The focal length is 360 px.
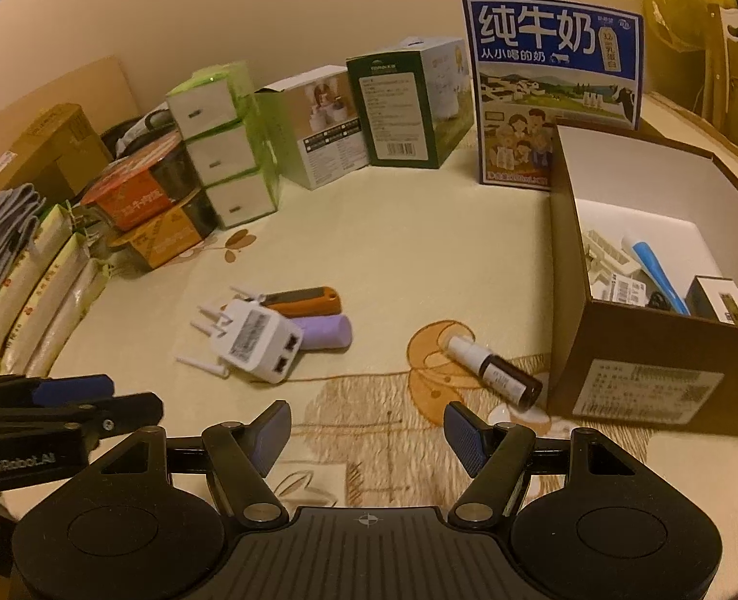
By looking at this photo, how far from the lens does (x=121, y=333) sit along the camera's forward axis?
42.8 cm

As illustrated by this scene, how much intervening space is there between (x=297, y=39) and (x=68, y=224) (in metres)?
0.934

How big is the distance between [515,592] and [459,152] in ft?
2.164

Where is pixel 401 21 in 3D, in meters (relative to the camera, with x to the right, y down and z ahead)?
(0.105, -0.909, 0.914)

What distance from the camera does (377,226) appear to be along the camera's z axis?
467mm

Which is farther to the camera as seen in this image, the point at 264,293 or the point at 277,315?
the point at 264,293

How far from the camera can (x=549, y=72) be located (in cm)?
34.2

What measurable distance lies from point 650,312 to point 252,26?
1.341m

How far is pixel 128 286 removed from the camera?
51.9 cm

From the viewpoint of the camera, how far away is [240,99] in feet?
1.468

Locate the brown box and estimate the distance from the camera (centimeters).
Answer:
[659, 388], 17.1 centimeters

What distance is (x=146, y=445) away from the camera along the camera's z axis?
0.072m

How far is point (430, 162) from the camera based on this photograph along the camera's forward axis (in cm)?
56.0

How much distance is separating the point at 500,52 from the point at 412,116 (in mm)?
189

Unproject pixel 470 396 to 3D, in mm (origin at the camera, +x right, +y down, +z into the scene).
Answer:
(79, 74, 267)

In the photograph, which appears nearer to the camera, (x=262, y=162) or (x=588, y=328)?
(x=588, y=328)

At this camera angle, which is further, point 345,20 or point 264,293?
point 345,20

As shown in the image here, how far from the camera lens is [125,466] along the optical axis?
0.064 metres
